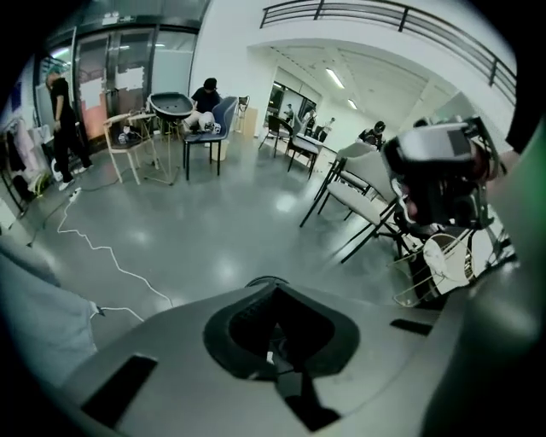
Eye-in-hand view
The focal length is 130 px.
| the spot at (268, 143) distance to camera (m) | 2.89 |
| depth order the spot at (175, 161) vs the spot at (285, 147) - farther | spot at (285, 147) |
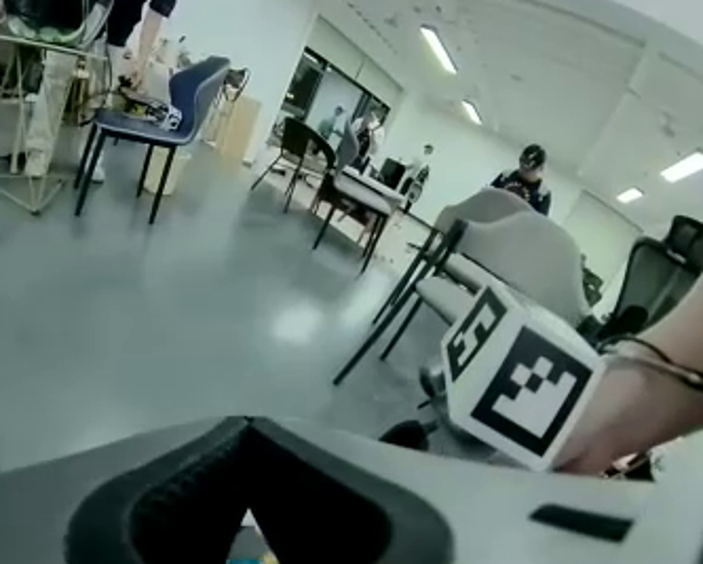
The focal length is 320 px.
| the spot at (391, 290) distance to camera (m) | 2.15 |
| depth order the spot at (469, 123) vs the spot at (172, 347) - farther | spot at (469, 123) |
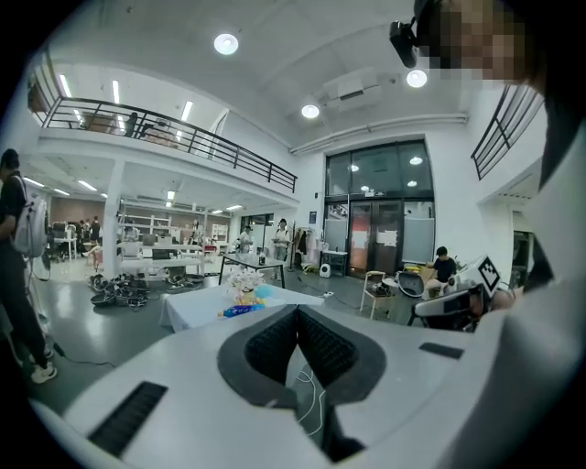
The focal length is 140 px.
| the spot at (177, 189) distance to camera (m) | 3.58 |
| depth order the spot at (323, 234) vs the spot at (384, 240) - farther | spot at (323, 234) |
